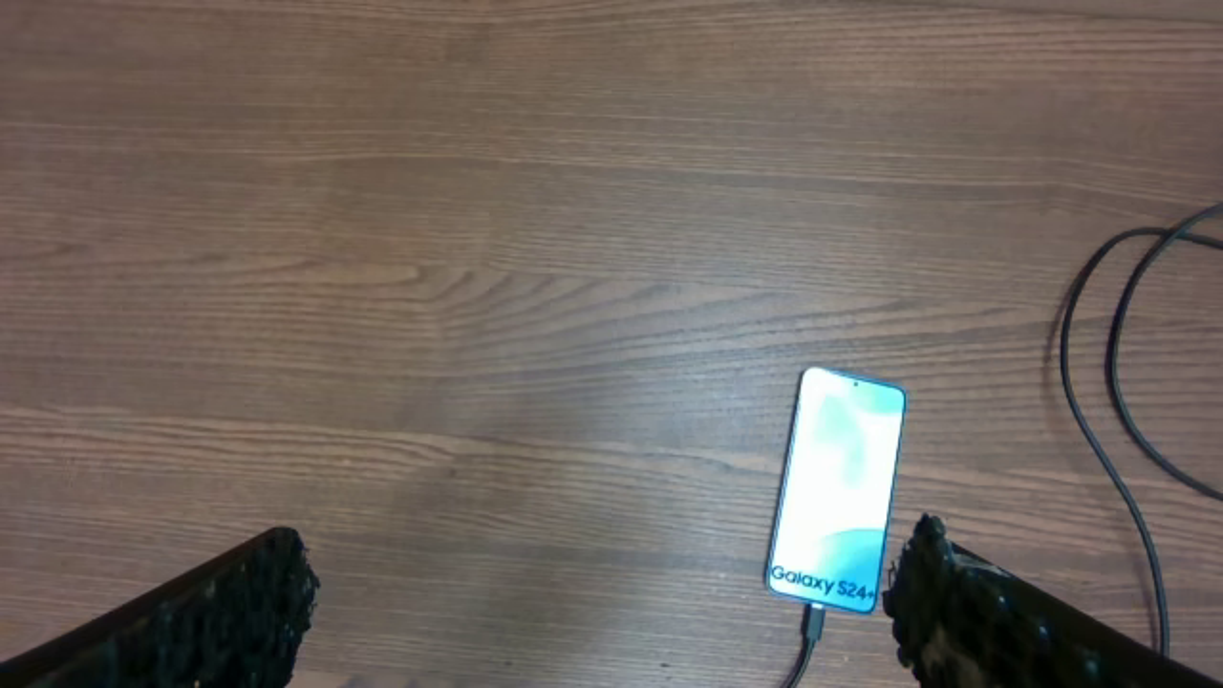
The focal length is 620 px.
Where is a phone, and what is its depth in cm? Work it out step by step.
Location: (834, 503)
Opposite edges: (818, 603), (859, 377)
Size in the image = sqrt((859 - 818)^2 + (603 - 377)^2) = 230 px
Real size: about 15.8 cm
Depth = focal length * real size / size in the image = 620 * 15.8 / 230 = 42.6 cm
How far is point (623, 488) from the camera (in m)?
0.44
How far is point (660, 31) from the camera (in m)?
0.50
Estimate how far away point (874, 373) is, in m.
0.45
